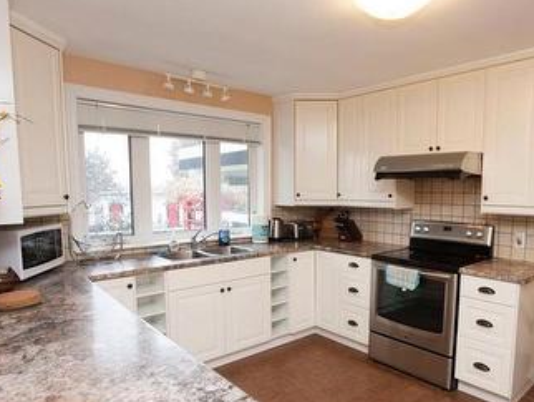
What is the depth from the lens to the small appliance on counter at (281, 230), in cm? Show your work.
Edge pixels: (268, 226), (297, 226)
True size across the line of sight ≈ 28.4 cm
Size in pixels = 297 - 268 = 29 px
Focal length ≈ 360 px
Distance from the camera = focal length · true size / size in pixels = 360 · 28.4 / 29 = 352.6 cm
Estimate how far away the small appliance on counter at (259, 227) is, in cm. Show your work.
Edge pixels: (259, 214), (260, 243)
True size across the line of sight ≈ 27.7 cm
Size in pixels = √((260 - 259)² + (243 - 214)²) = 29 px
Distance from the camera = focal length · true size / size in pixels = 360 · 27.7 / 29 = 343.9 cm
